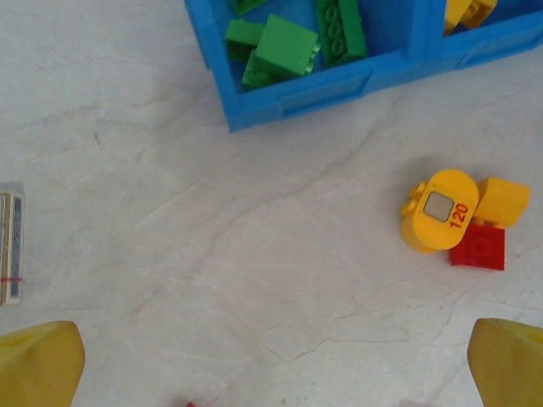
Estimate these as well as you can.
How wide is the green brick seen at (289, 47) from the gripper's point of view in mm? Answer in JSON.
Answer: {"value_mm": 40}
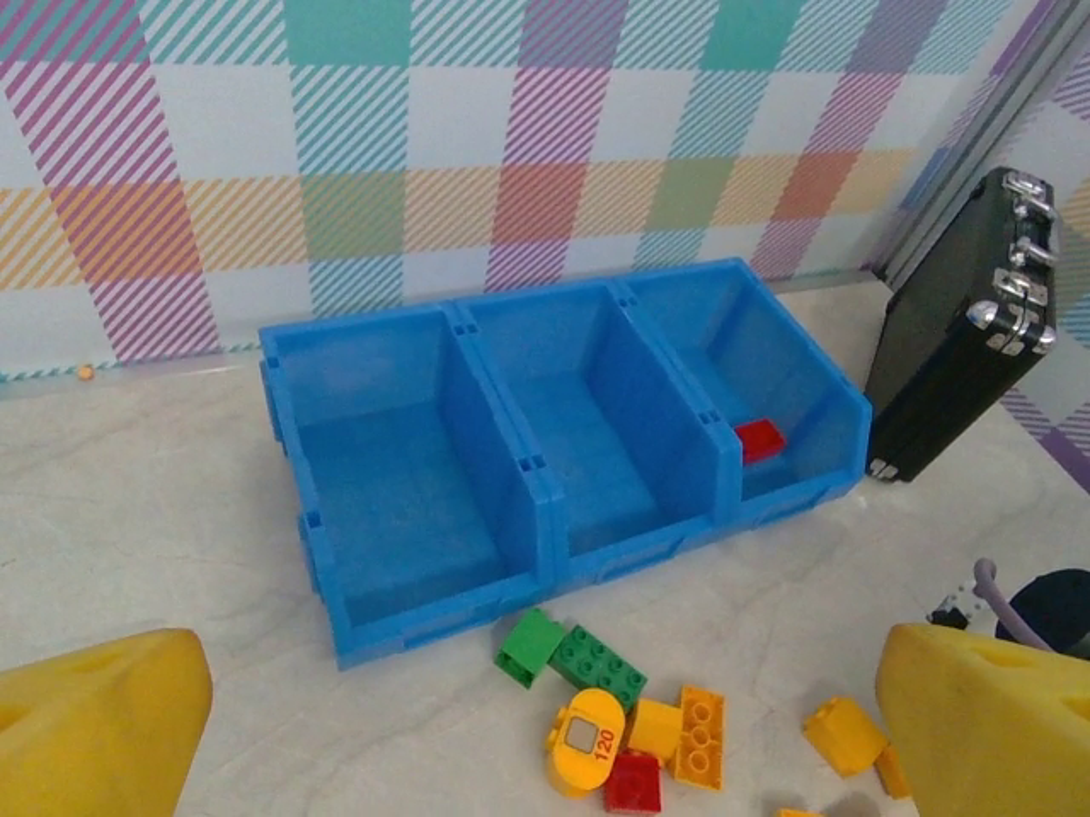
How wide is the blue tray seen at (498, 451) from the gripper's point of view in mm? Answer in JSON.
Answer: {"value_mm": 245}
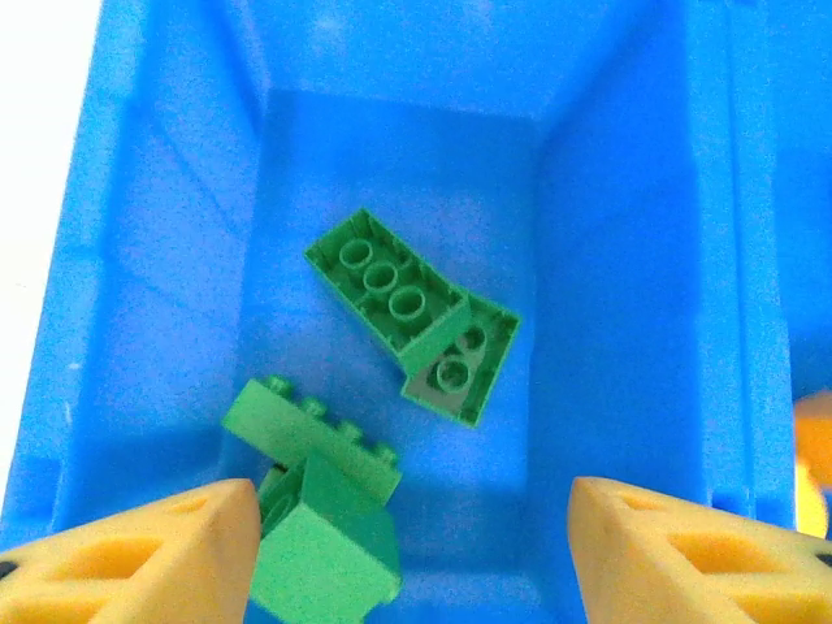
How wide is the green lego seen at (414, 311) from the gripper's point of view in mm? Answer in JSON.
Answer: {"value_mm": 30}
